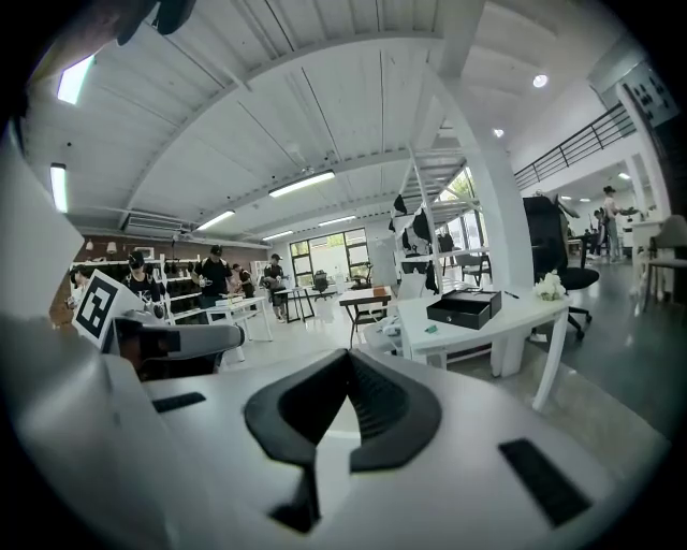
<question>Which is further off, the box at (464, 308) or point (345, 140)?</question>
<answer>Point (345, 140).</answer>
<question>What depth does the camera see point (492, 237) at?</question>
<answer>3.1 ft.</answer>
<question>How far back from the lens is point (340, 219)?</question>
<answer>14.7 ft.</answer>
<question>From the viewpoint of this shot, is point (337, 216) under 10 ft away?</question>
<answer>No.</answer>
<question>For my depth test, please say which of point (250, 355) and point (359, 210) is the farther object.</question>
<answer>Point (359, 210).</answer>
